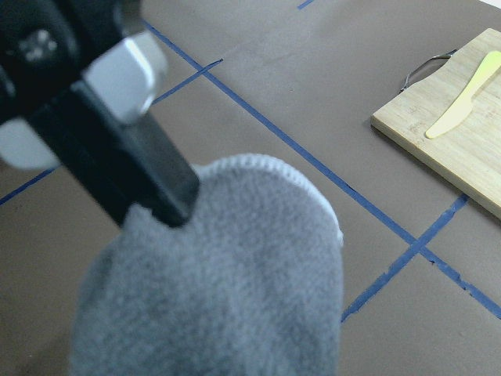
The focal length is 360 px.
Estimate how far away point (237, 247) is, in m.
0.099
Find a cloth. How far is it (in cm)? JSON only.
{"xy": [232, 293], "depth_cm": 9.6}
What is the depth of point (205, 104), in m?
0.531
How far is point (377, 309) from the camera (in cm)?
35.1
